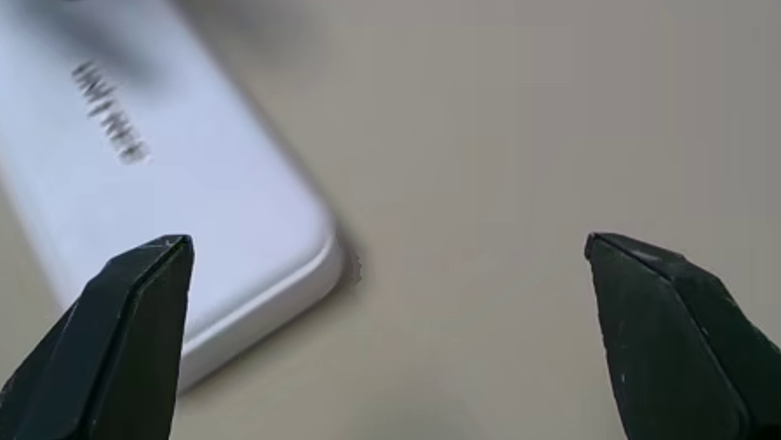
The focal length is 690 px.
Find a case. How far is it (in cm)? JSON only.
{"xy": [141, 134], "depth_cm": 26.3}
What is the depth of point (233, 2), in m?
0.307
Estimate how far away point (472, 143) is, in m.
0.258
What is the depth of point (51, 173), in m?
0.261
